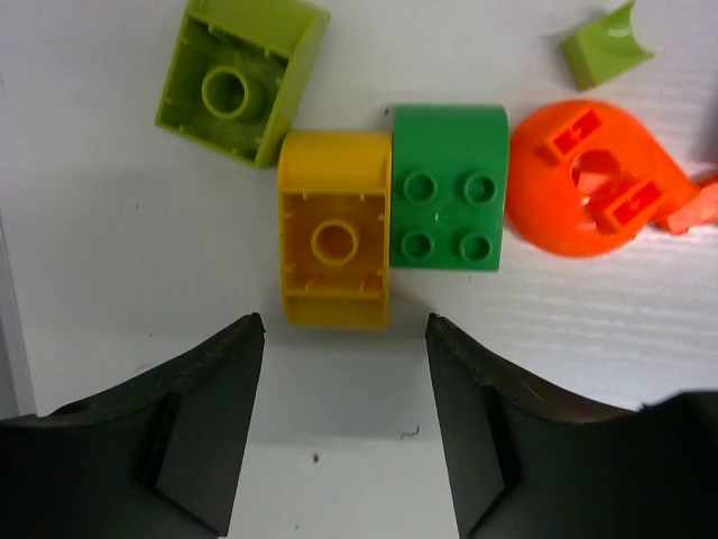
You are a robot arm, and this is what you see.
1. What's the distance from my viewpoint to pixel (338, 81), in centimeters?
13 cm
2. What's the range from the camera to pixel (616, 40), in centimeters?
12 cm
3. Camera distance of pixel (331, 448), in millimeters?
167 mm
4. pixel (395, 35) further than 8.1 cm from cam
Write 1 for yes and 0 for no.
1
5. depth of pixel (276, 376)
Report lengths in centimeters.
16 cm
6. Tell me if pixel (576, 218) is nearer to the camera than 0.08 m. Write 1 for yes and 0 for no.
0
